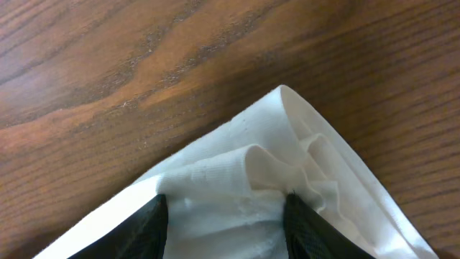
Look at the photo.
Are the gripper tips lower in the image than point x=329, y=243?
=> no
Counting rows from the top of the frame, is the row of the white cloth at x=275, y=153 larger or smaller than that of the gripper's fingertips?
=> smaller
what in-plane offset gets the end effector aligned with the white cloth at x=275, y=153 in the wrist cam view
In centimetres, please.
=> 1.9 right and 2.2 up
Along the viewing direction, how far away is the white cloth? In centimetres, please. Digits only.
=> 9.5
